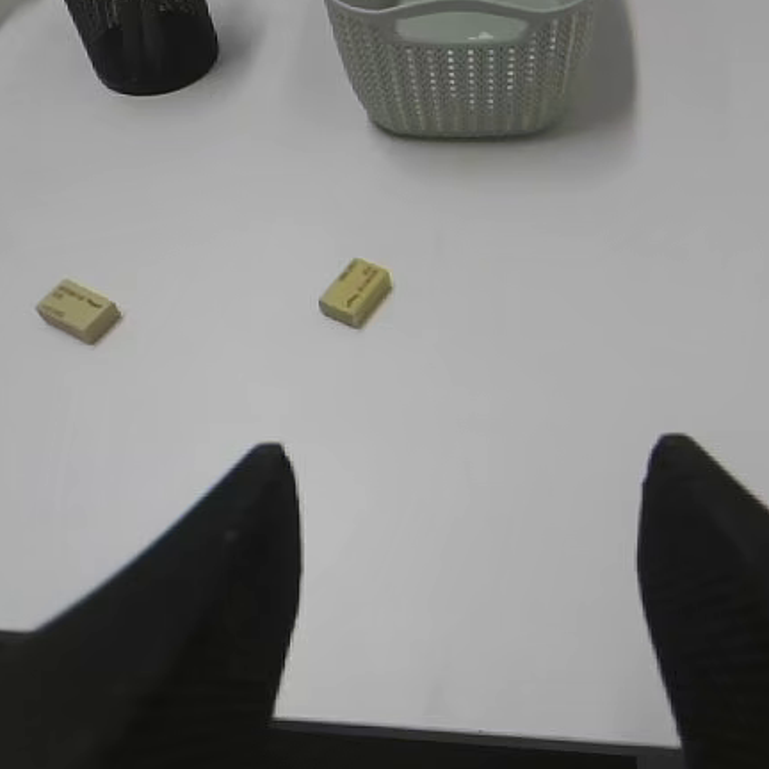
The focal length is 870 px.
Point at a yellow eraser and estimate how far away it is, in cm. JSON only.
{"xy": [362, 285], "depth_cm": 42.0}
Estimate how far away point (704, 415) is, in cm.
38.4
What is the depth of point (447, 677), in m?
0.319
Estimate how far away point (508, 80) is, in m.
0.455
